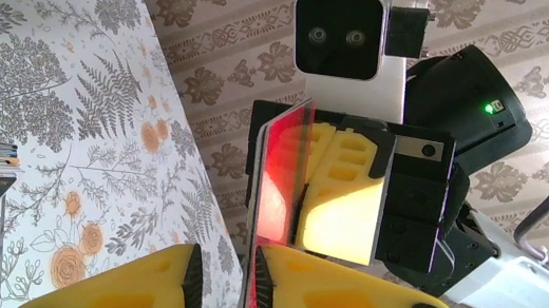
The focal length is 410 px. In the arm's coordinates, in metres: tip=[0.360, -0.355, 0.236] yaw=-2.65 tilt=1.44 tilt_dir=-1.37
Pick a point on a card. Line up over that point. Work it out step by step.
Card: at (281, 175)
Where the gripper would land: left of the image
Offset right in the image ≈ 0.006 m
Offset up in the image ≈ 0.023 m
Image right, in the arm's axes = (cos(yaw), sin(yaw)) = (cos(-2.65), sin(-2.65)) = (-0.882, -0.472)
Image up, in the arm's axes = (-sin(yaw), cos(yaw)) = (0.472, -0.882)
Move = offset right × image right + offset up × image up = 0.006 × (-0.882, -0.472) + 0.023 × (0.472, -0.882) = (0.006, -0.023) m
New position = tip + move = (0.360, -0.355) + (0.006, -0.023) = (0.366, -0.378) m
Length of the move = √(0.006² + (-0.023)²) = 0.024 m
Lined up already (within 0.02 m)? 0.024 ≥ 0.02, so no
